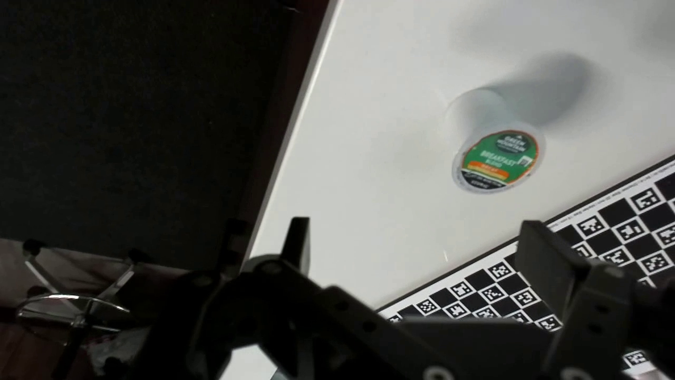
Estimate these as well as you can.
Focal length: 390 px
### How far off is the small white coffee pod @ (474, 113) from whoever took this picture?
approx. 22 centimeters

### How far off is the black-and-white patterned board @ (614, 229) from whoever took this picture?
approx. 31 centimeters

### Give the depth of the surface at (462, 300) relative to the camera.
approx. 38 centimeters

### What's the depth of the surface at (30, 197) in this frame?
approx. 149 centimeters

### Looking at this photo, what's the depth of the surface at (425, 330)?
approx. 9 centimeters

